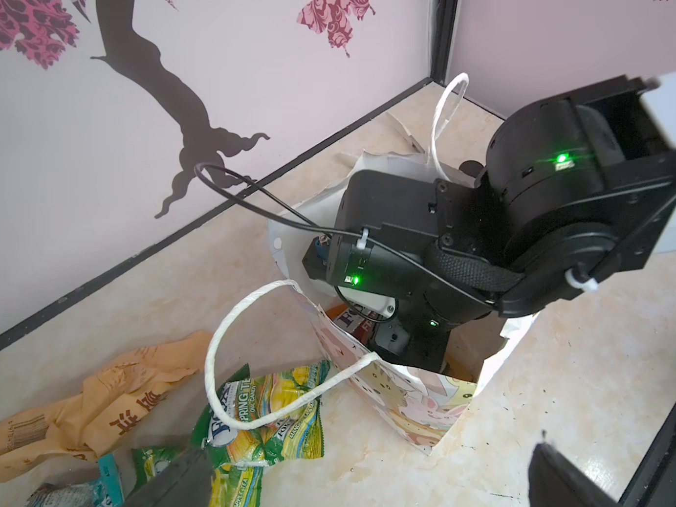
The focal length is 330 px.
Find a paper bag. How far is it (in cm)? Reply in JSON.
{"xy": [78, 426], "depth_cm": 38.3}
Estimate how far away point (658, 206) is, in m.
0.131
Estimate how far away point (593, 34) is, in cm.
58.2
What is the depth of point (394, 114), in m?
0.762
